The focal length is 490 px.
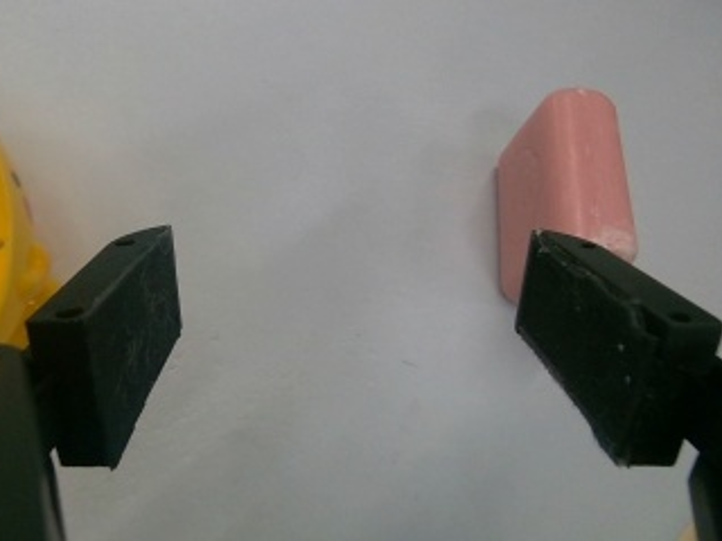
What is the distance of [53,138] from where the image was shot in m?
0.21

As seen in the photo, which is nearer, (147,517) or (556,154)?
(147,517)

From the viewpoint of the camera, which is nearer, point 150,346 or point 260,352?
point 150,346

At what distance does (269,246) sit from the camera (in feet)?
0.68

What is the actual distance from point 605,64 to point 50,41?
11.61 inches

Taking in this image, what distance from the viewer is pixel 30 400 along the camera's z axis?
60 mm

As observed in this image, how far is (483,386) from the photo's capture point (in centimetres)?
20.0

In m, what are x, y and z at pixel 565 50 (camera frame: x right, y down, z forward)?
(0.114, -0.123, 0.283)

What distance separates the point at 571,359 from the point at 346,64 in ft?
0.69

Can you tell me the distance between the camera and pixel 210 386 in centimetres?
18.0

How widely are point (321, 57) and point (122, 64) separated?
0.10 m

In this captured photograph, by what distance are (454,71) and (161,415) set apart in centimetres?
22.2

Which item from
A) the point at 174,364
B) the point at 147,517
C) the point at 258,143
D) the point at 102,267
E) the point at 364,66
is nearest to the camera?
the point at 102,267

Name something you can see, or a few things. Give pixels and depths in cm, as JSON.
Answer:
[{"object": "pink block", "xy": [562, 179], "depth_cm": 18.4}]

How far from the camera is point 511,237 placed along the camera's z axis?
0.694ft

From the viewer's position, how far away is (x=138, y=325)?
84 millimetres

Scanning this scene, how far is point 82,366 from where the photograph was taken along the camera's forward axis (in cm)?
6.8

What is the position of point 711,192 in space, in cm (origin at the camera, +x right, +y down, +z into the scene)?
(17.7, -4.0, 26.4)
